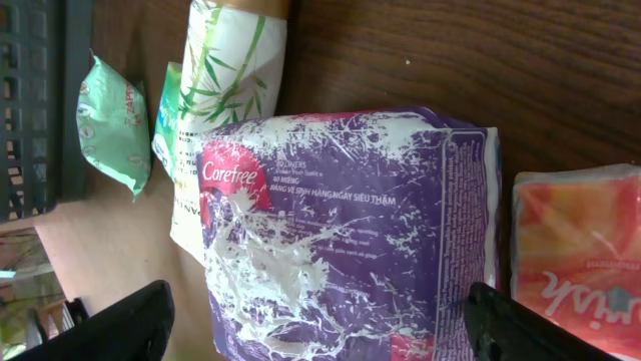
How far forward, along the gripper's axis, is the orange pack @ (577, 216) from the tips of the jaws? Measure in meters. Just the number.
0.007
